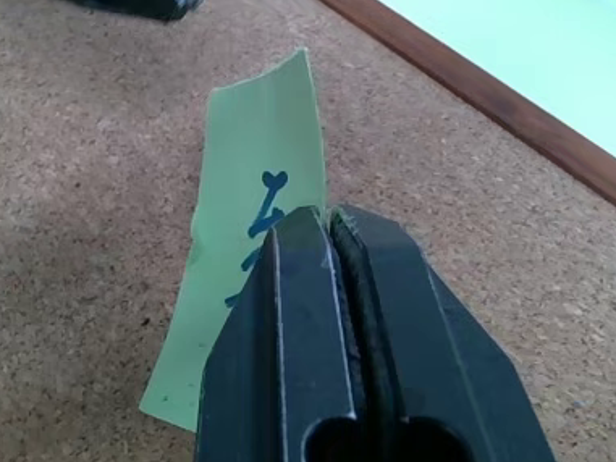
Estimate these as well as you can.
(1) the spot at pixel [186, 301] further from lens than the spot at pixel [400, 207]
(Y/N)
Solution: N
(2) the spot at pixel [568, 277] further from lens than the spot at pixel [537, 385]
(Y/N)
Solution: Y
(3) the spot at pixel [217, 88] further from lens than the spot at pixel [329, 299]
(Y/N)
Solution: Y
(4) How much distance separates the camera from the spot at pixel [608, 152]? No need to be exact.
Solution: About 224 mm from the camera.
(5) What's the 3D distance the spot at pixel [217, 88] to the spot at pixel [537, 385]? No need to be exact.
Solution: Around 110 mm, point to point.
